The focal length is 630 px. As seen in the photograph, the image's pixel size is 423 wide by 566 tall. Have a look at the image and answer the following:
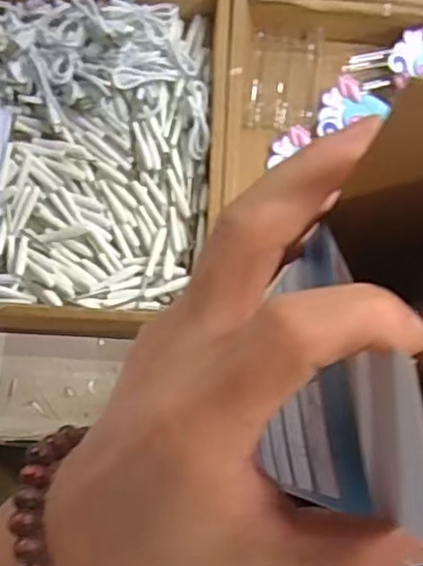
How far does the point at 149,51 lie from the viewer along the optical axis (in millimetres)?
669

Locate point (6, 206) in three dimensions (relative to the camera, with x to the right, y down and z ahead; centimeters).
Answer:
(-19.1, -6.6, 62.3)

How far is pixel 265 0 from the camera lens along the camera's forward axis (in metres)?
0.678

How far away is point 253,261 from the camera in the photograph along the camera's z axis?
16.4cm

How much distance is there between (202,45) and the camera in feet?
2.303

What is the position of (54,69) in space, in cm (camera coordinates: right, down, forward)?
(-14.5, -19.3, 64.0)

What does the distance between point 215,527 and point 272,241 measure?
0.251 feet

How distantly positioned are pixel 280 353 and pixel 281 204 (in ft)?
0.139

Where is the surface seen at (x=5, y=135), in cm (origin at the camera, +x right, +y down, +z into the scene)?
(-19.3, -13.2, 63.9)

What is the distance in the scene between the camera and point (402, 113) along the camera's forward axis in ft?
0.469

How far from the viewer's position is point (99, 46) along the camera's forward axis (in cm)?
65.3

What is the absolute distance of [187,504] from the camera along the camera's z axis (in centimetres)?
15.6

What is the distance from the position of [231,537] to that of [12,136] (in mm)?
559

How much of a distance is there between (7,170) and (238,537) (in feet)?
1.741

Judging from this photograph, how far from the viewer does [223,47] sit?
0.665 m

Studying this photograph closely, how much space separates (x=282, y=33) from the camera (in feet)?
2.328
